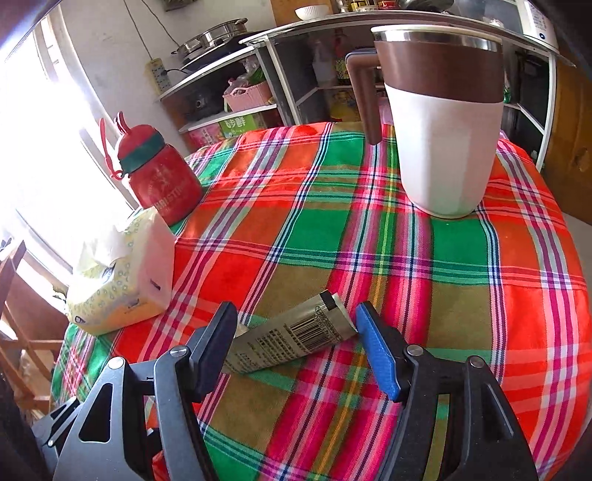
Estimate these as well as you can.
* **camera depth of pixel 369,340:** 3.6 in
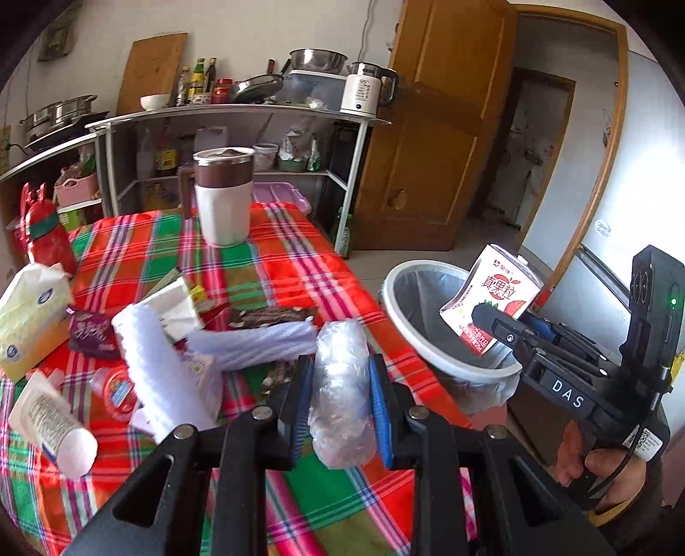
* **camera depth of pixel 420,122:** 41.1 in
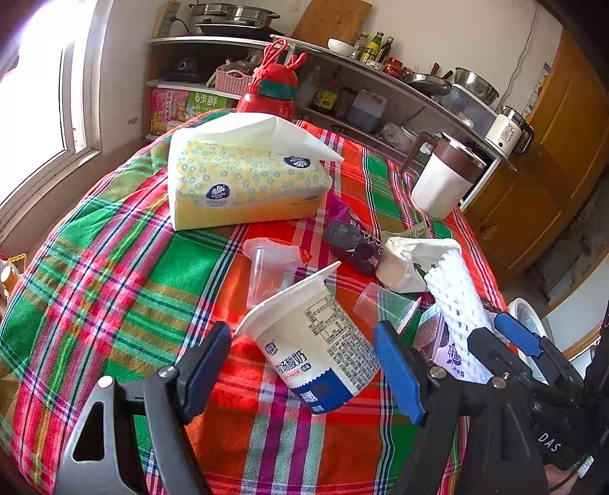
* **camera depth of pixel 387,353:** 3.7 in
